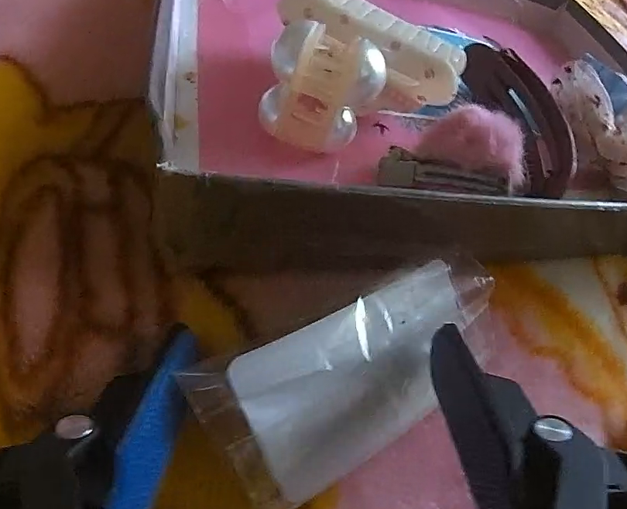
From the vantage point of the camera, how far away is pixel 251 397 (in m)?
0.095

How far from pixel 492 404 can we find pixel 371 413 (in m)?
0.033

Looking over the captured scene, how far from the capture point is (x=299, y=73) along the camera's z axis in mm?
139

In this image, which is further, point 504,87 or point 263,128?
point 504,87

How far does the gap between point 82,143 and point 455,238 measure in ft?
0.409

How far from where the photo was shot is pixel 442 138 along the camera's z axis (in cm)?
15.2

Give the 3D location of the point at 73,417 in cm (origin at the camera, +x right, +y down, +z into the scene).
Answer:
(-4.3, 3.0, 7.6)

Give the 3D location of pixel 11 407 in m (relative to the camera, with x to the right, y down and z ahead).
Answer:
(-0.073, 0.038, 0.095)

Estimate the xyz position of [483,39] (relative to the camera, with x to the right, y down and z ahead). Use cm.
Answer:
(10.9, -13.6, 26.9)

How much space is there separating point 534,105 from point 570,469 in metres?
0.164

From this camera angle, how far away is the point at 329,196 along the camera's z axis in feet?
0.353

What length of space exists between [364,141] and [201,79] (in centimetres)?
6.9

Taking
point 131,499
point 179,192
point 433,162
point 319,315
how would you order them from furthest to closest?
1. point 433,162
2. point 319,315
3. point 179,192
4. point 131,499

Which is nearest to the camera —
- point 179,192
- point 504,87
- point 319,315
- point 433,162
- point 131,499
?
point 131,499

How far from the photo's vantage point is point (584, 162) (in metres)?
0.201

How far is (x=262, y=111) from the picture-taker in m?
0.156

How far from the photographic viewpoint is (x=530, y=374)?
142 mm

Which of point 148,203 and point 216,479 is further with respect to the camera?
point 148,203

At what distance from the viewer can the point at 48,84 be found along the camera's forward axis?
0.153 meters

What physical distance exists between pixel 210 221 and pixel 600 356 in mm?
146

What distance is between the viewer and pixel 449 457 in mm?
122

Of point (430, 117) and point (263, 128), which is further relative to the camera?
point (430, 117)

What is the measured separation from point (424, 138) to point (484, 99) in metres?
0.067
